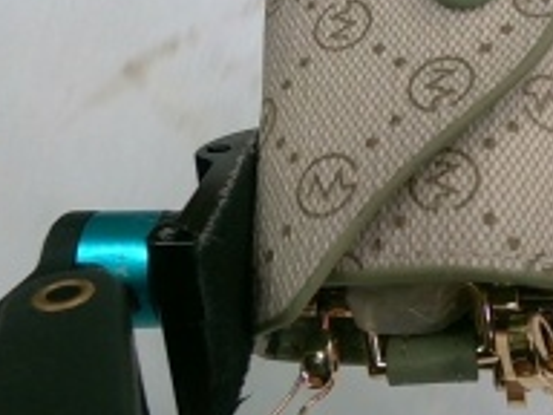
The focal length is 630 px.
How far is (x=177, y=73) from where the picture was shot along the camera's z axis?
24.0 cm

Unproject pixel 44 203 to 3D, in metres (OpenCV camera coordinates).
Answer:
(-0.072, -0.001, 0.216)

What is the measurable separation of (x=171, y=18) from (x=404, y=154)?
19.4 centimetres

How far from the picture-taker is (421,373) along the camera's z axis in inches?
3.55

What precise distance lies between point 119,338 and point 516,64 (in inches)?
2.44

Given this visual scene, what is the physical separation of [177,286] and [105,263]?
0.012 m

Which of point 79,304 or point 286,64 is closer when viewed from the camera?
point 79,304

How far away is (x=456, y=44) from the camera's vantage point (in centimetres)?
8.7

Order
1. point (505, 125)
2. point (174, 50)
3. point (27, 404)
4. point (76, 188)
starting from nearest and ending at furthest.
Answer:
point (27, 404)
point (505, 125)
point (76, 188)
point (174, 50)

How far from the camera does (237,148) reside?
103mm

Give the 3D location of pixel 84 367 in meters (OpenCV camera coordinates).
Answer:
(-0.018, 0.015, 0.064)

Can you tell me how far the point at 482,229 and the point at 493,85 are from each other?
0.81 inches

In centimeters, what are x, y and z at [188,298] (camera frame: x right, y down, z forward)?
(-1.0, 1.1, 7.8)

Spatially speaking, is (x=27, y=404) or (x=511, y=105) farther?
(x=511, y=105)

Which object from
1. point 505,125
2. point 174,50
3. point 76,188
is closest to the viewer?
point 505,125

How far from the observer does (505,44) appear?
85 millimetres

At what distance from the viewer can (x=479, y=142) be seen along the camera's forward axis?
3.29 inches

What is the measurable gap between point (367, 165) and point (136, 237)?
0.032 metres

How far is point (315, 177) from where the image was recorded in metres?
0.090

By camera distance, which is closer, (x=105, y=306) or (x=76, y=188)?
(x=105, y=306)

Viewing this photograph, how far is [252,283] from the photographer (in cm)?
9.4

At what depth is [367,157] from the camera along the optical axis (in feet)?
0.285

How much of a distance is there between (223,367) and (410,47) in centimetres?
5.1
